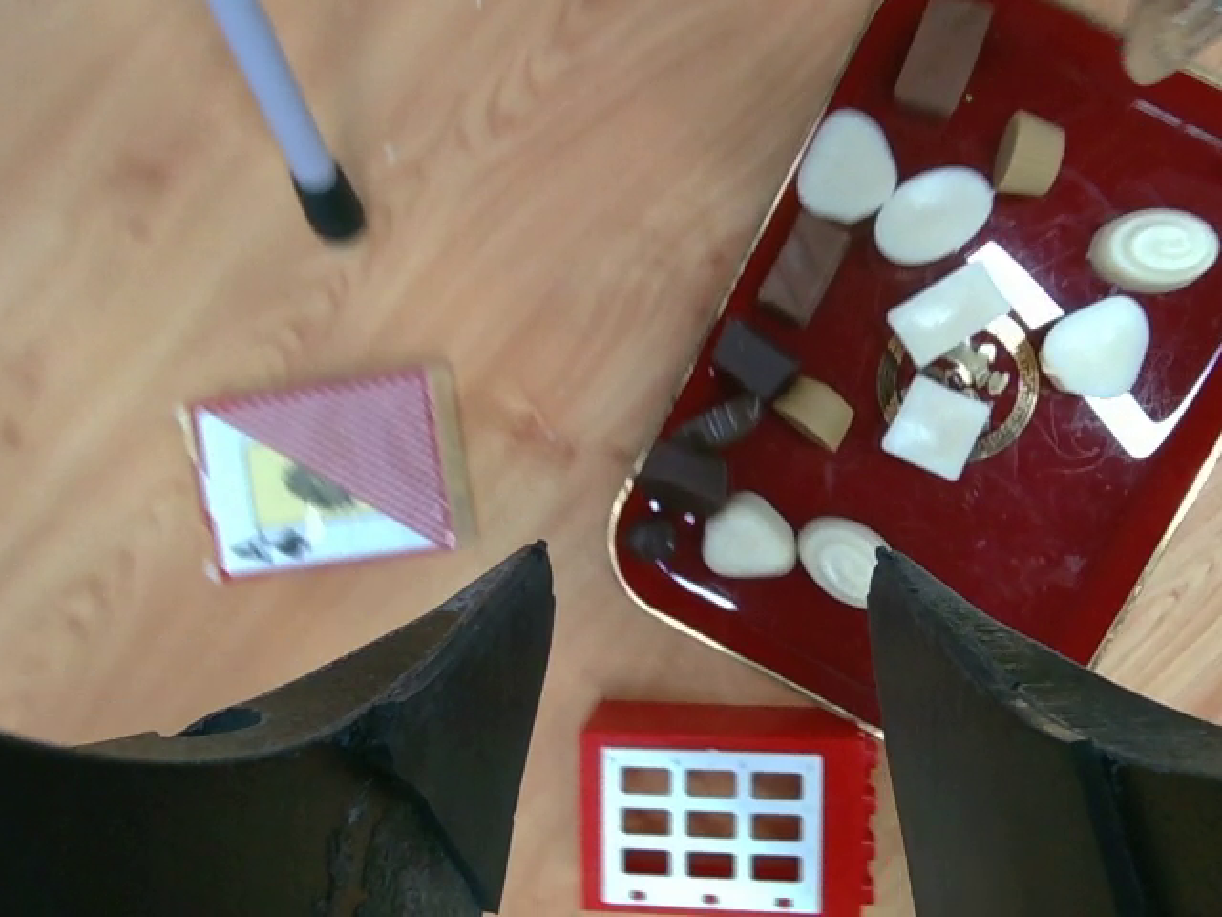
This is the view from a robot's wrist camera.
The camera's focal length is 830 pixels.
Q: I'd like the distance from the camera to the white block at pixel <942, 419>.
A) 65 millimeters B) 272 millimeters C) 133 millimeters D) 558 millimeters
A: B) 272 millimeters
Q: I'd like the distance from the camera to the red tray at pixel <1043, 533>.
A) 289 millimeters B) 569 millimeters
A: A) 289 millimeters
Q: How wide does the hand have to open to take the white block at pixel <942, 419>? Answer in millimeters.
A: 27 millimeters
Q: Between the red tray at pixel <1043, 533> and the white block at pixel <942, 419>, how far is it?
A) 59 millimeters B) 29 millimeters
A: A) 59 millimeters
